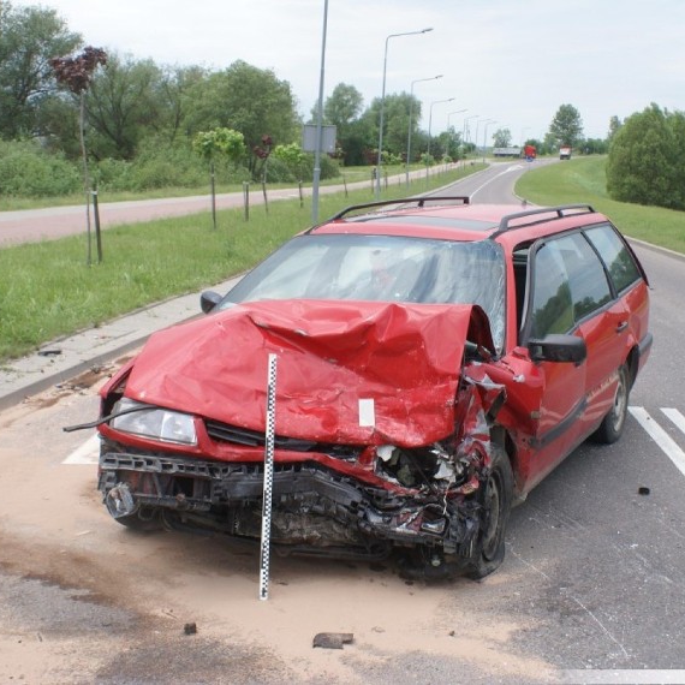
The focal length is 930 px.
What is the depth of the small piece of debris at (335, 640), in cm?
360.6
